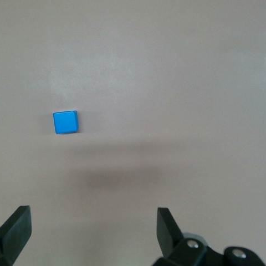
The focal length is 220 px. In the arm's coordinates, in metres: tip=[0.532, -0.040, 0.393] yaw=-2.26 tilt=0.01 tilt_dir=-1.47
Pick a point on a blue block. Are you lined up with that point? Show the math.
Blue block: at (65, 122)
Spot straight below the gripper: (103, 140)
Error right in the image ≈ -0.087 m
Error up in the image ≈ 0.050 m
Image right, in the arm's axes = (cos(yaw), sin(yaw)) = (cos(-2.26), sin(-2.26)) = (-0.636, -0.772)
Image up, in the arm's axes = (-sin(yaw), cos(yaw)) = (0.772, -0.636)
Move = error right × image right + error up × image up = -0.087 × (-0.636, -0.772) + 0.050 × (0.772, -0.636) = (0.094, 0.035) m
Target = tip + move = (0.532, -0.040) + (0.094, 0.035) = (0.626, -0.005) m
Length of the move = √(0.094² + 0.035²) = 0.100 m
Lined up (within 0.02 m)? 0.100 ≥ 0.02, so no
